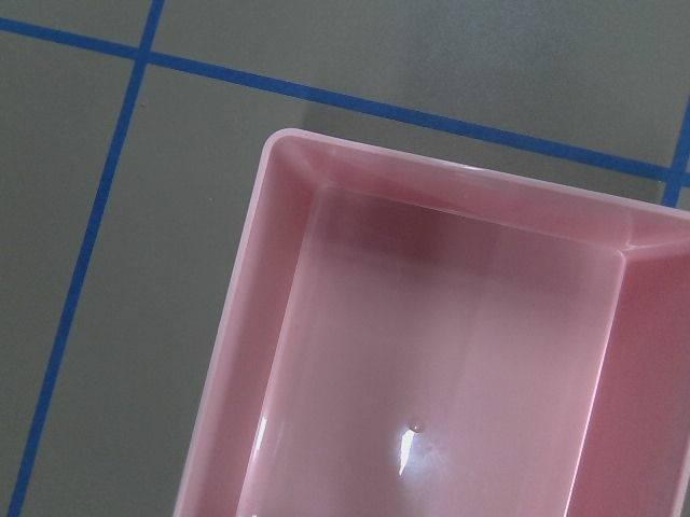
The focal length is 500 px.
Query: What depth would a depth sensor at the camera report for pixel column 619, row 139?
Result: About 346 millimetres
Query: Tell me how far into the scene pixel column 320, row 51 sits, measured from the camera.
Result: About 376 millimetres
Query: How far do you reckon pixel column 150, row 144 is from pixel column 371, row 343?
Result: About 230 millimetres
